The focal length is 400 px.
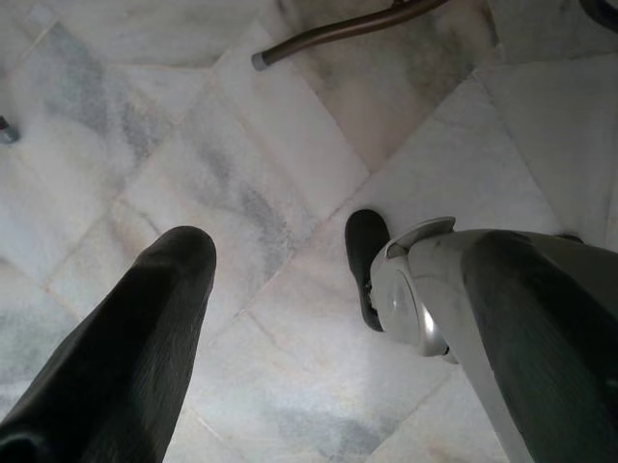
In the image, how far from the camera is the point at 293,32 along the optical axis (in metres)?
0.60

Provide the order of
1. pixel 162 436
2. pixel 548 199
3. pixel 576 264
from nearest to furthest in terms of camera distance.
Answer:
pixel 162 436
pixel 576 264
pixel 548 199

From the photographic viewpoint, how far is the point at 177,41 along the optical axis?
0.61 metres

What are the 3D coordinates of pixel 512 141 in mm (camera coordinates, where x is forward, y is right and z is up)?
(599, 306, 136)

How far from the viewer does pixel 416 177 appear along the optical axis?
0.61m

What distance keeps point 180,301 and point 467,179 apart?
597mm

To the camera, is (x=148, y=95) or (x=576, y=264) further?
(x=148, y=95)

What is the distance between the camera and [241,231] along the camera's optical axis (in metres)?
0.62

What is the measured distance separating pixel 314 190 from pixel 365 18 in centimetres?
26.6

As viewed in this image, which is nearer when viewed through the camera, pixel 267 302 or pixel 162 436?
pixel 162 436

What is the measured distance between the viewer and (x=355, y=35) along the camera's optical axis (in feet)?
1.95

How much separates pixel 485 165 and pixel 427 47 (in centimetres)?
20.1

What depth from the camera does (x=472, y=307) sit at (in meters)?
0.09

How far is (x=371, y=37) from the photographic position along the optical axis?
1.972 feet

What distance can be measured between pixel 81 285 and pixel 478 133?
2.206 feet

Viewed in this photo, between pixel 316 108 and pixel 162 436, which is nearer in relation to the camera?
pixel 162 436

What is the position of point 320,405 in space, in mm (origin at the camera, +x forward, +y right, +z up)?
(629, 13, -282)

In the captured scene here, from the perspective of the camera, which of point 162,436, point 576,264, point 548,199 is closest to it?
point 162,436

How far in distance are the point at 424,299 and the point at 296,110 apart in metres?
0.45

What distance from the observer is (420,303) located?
25.5cm

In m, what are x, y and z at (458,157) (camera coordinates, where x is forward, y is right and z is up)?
(0.602, 0.224, 0.111)

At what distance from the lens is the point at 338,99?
1.989ft

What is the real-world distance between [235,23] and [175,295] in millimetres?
638
